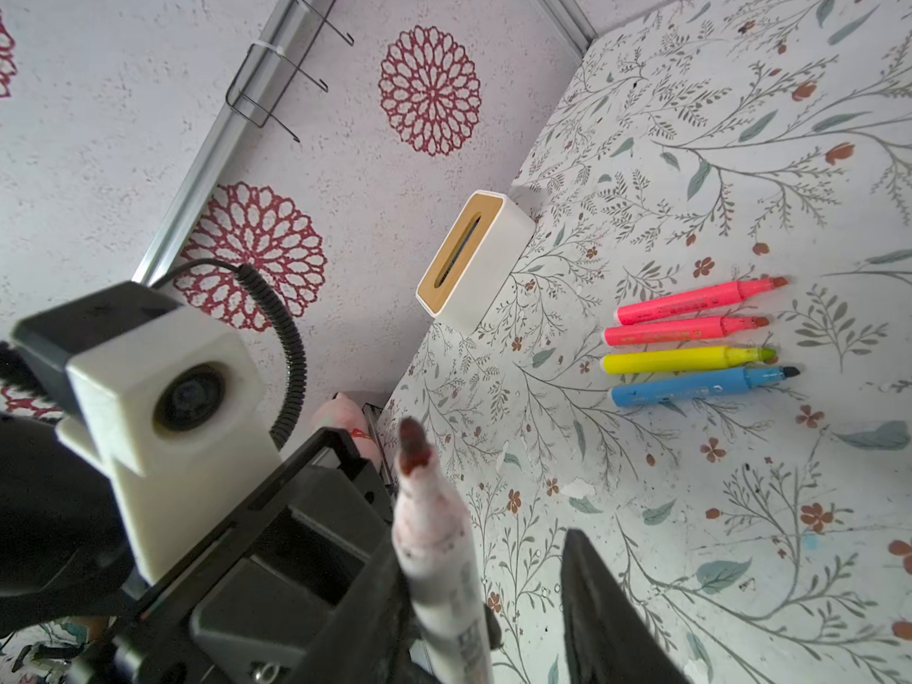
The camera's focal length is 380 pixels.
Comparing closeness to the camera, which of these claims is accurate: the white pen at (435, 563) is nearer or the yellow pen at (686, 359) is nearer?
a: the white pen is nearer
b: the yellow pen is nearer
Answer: a: the white pen is nearer
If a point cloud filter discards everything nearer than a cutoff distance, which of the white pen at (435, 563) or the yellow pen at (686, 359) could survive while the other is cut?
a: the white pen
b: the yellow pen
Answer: b: the yellow pen
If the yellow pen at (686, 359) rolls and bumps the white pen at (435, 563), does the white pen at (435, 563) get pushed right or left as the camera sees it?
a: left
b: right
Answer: a: left
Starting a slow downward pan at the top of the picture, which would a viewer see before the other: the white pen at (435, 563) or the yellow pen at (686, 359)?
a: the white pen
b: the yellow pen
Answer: b: the yellow pen
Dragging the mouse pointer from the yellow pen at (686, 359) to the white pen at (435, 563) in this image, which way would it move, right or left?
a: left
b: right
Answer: a: left
